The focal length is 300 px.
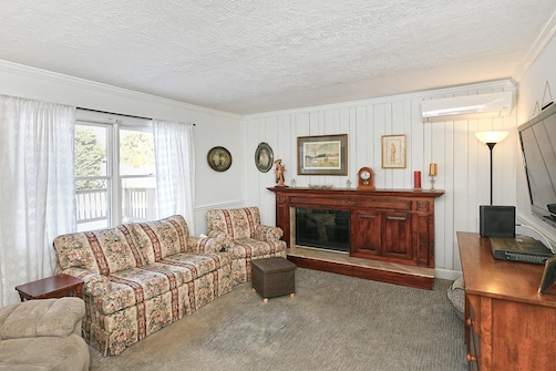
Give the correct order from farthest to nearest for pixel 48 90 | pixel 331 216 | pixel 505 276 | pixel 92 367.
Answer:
pixel 331 216, pixel 48 90, pixel 92 367, pixel 505 276

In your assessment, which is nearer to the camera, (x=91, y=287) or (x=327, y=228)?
(x=91, y=287)

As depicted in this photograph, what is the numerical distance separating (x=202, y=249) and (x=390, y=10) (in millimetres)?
3213

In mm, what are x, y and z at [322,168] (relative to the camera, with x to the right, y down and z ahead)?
(720, -271, 4748)

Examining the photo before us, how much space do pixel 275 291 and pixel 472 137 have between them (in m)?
3.01

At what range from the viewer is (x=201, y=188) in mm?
4699

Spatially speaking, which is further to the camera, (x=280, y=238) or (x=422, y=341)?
(x=280, y=238)

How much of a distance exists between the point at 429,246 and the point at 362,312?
1353mm

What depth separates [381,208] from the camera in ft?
13.4

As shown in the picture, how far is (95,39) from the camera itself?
216 cm

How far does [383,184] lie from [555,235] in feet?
7.50

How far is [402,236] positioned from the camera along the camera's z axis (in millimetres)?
3978

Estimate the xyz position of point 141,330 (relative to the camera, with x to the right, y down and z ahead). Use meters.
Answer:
(-1.19, 1.26, 2.74)

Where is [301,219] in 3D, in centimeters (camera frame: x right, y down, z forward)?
(40, 55, 493)

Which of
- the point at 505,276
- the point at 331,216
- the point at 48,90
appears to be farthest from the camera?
the point at 331,216

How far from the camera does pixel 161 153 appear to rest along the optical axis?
4.06 metres

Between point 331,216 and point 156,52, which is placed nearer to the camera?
point 156,52

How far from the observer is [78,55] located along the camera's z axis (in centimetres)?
250

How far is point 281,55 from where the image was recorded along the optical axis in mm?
2511

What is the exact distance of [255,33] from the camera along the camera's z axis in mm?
2072

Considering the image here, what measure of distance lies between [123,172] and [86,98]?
0.94 metres

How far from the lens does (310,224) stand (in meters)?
4.84

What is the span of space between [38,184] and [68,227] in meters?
0.51
